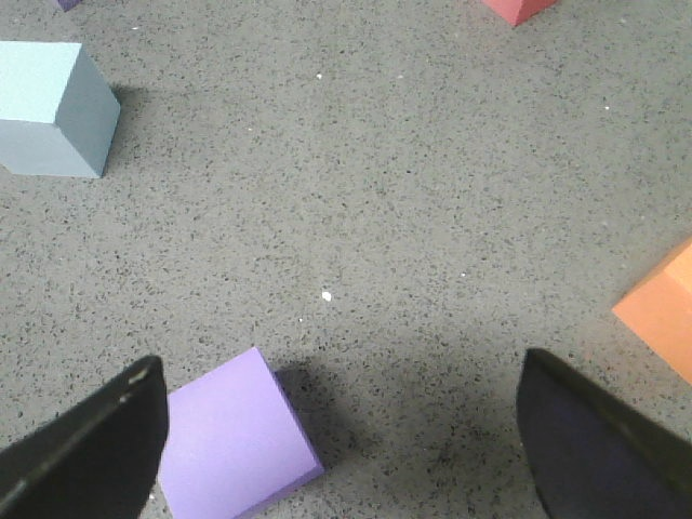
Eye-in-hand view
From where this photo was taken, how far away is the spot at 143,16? 417 millimetres
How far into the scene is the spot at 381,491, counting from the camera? 275 millimetres
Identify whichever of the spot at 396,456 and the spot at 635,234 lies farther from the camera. The spot at 635,234
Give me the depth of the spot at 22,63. 316 millimetres
